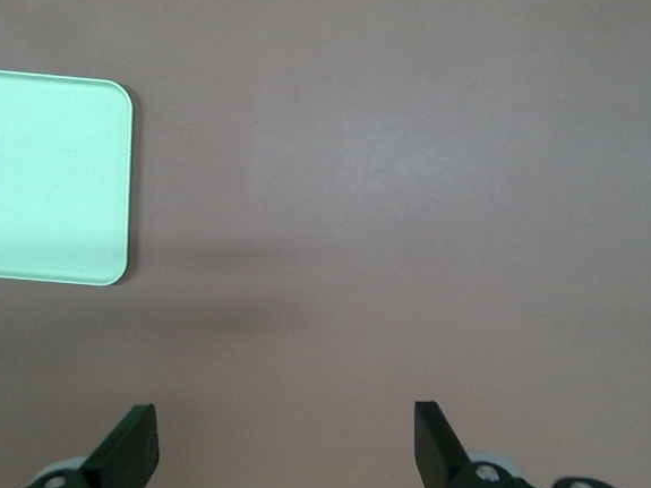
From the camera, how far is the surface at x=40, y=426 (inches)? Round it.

The depth is 24 inches.

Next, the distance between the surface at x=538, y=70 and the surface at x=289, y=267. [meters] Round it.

That's roughly 0.41 meters.

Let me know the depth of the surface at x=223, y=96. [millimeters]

About 563 millimeters from the camera.

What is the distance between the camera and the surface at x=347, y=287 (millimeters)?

596 millimeters.

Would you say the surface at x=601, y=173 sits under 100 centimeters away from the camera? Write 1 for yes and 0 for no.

1

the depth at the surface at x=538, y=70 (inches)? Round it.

That's 23 inches.

